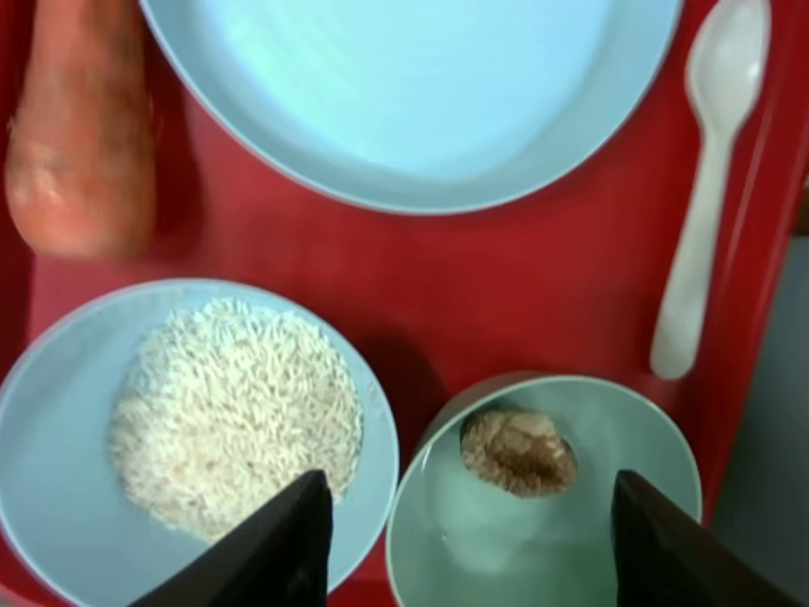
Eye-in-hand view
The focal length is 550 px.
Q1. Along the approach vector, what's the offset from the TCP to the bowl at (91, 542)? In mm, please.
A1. 60 millimetres.

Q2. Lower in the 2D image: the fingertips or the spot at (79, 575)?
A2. In the 2D image, the spot at (79, 575) appears lower than the fingertips.

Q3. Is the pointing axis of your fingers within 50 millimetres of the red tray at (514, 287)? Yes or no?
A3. yes

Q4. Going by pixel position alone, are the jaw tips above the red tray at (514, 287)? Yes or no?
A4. No.

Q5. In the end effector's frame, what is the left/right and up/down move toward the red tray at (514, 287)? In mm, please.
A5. Shift 16 millimetres right and 20 millimetres down.

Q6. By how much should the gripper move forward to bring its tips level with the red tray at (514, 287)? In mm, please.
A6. The red tray at (514, 287): 135 millimetres.

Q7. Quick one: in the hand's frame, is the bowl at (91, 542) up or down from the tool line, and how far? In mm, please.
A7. I'd say 82 millimetres down.

